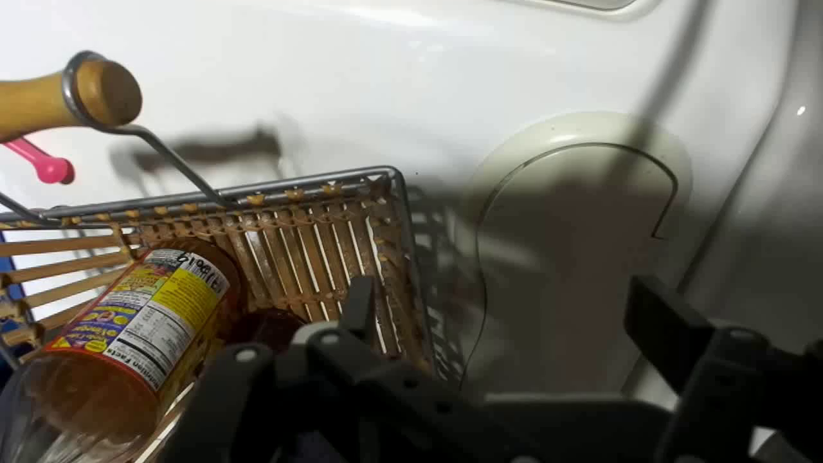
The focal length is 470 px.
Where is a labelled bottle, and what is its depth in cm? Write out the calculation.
Position in the image: (90, 394)
Endpoints: (75, 317), (164, 413)
Apparent size = sqrt((164 - 75)**2 + (413 - 317)**2) = 131 px
True size ~ 7.0 cm
Distance from the camera = focal length * true size / apparent size = 470 * 7.0 / 131 = 25.1 cm
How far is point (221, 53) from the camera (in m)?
0.283
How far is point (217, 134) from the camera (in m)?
0.307
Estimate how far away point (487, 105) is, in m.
0.283
